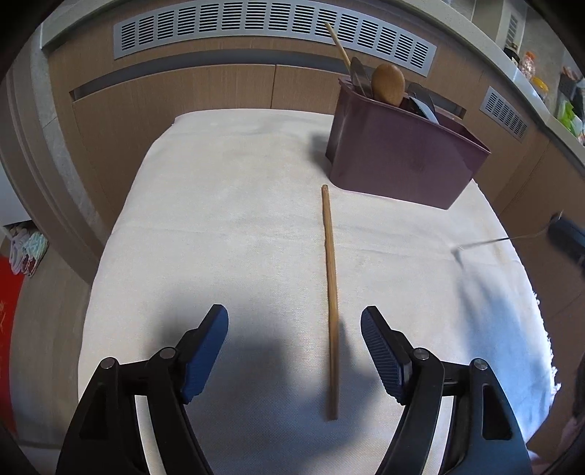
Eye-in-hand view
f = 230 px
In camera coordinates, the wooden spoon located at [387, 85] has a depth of 5 inches.
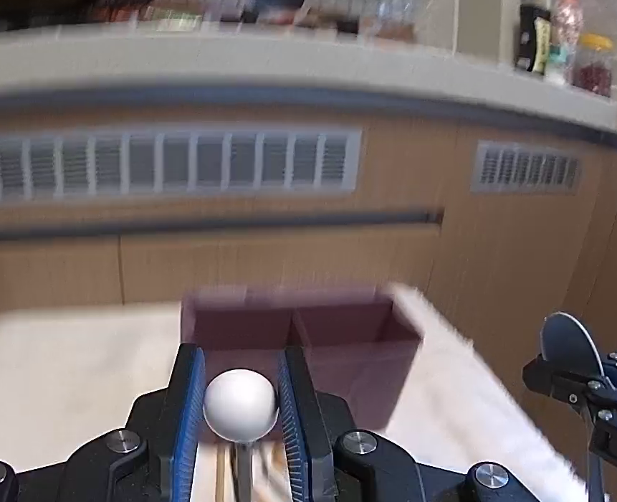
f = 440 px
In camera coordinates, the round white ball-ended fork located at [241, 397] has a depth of 5 inches.
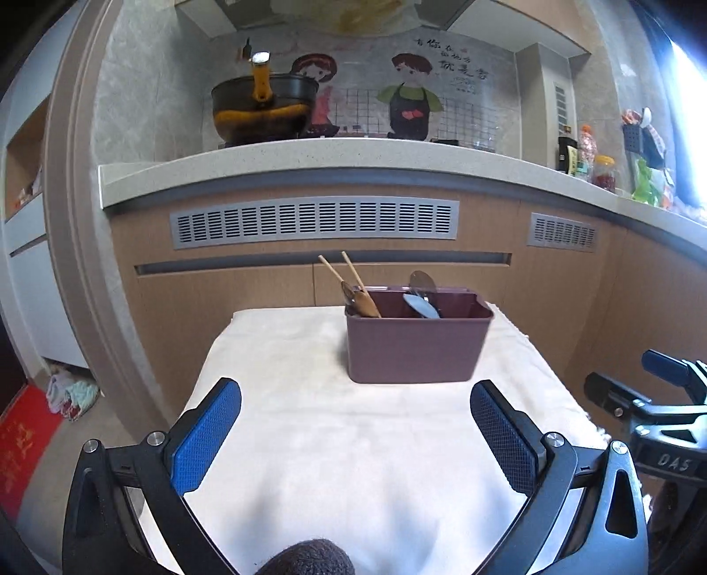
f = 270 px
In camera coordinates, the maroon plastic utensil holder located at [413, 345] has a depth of 13 inches.
